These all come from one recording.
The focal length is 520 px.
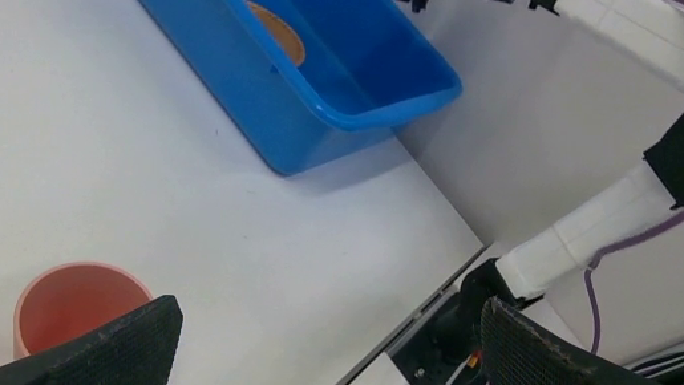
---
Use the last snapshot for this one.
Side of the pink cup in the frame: left.
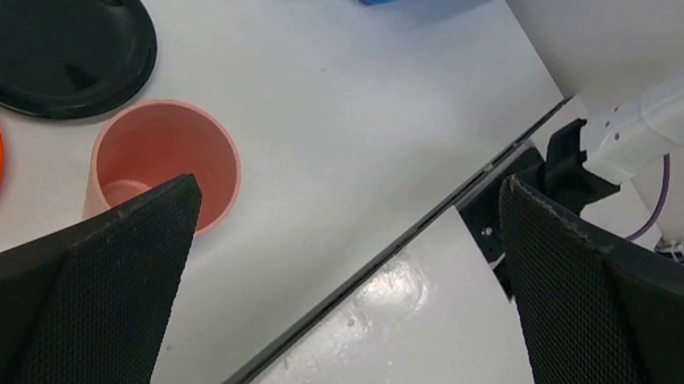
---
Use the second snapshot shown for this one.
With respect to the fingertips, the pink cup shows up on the left side of the frame.
